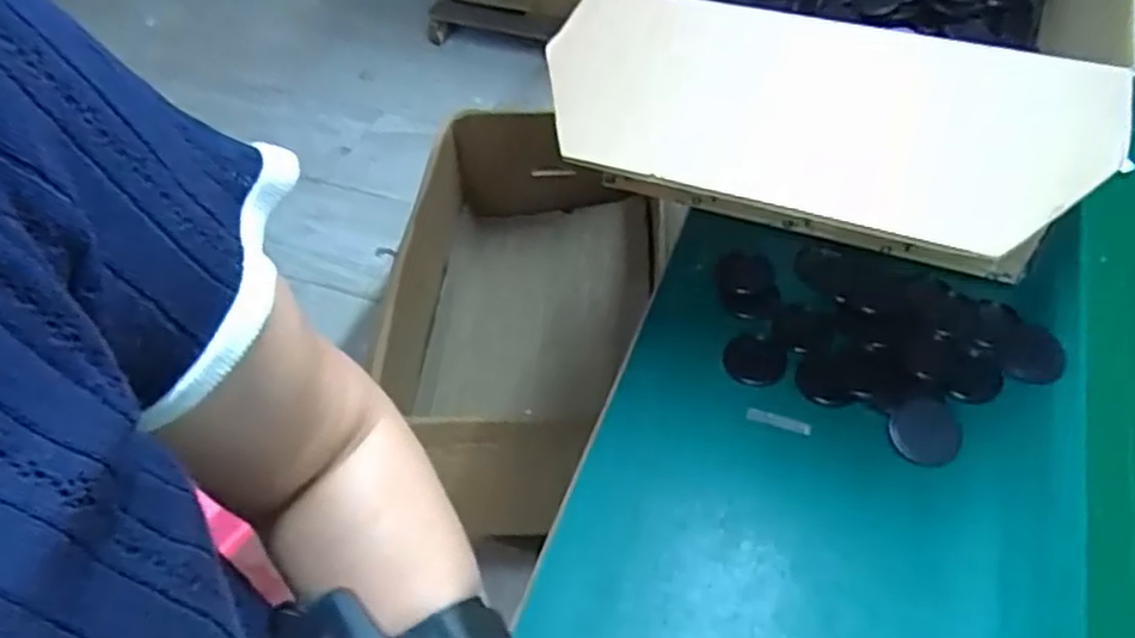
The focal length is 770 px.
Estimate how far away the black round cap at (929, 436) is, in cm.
57.9
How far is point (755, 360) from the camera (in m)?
0.636
